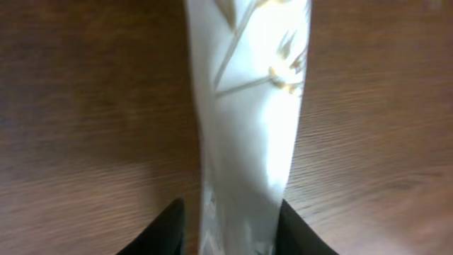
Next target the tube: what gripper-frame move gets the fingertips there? 1.0 cm to the right; 6.7 cm up; 2.6 cm forward.
